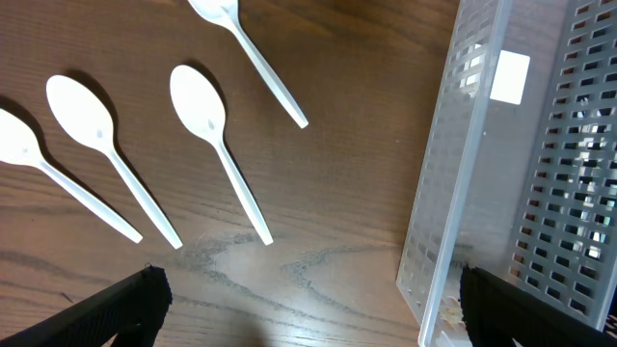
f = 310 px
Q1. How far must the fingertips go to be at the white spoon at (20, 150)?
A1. 28.7 cm

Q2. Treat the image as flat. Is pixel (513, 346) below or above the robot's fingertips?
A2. below

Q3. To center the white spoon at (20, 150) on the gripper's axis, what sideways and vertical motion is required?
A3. 23.5 cm left and 2.2 cm down

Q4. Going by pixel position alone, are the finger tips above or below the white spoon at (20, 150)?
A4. below

